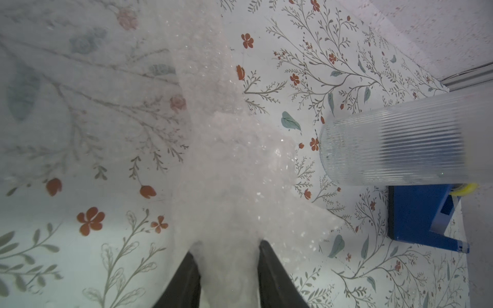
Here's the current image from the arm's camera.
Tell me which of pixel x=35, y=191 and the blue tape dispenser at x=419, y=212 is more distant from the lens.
The blue tape dispenser at x=419, y=212, I'd say.
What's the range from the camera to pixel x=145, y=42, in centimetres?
About 13.9 centimetres.
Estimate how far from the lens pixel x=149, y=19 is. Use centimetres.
The depth is 14.2 centimetres.
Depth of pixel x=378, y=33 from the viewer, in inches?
I'd estimate 11.5 inches.
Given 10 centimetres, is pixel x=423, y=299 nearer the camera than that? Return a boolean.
false
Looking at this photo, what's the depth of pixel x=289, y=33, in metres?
Looks like 0.208 metres.
